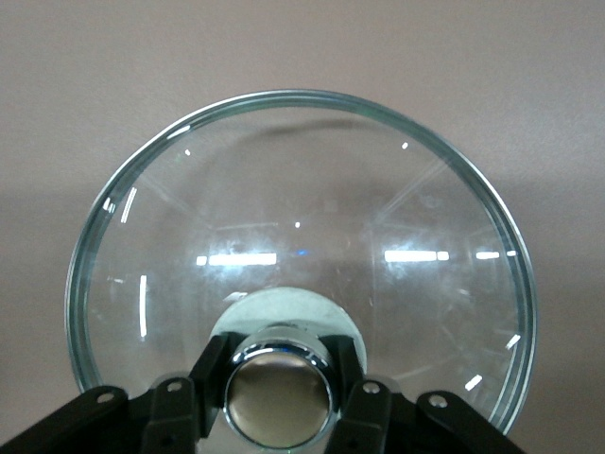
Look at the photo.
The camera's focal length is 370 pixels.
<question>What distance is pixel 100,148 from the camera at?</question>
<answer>Roughly 23.8 cm.</answer>
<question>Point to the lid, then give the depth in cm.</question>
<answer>302,218, 23.3 cm</answer>
